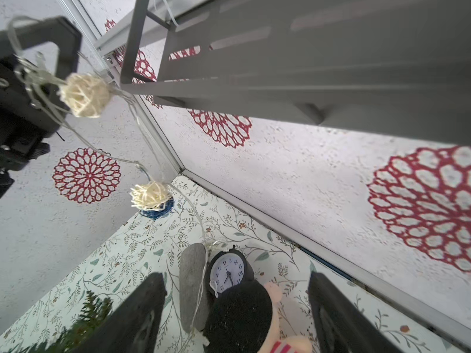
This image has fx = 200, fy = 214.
Q: Suppose a laser rangefinder on the camera measures both. Which reflection returns later, the small dark clock @ 230,270 or the plush doll @ 242,327? Format: JSON
A: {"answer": "the small dark clock"}
Q: If a portrait-mode effect kept the foreground crisp and blurred the background, which of the small dark clock @ 230,270 or the plush doll @ 242,327 would end up blurrier? Format: JSON
A: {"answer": "the small dark clock"}
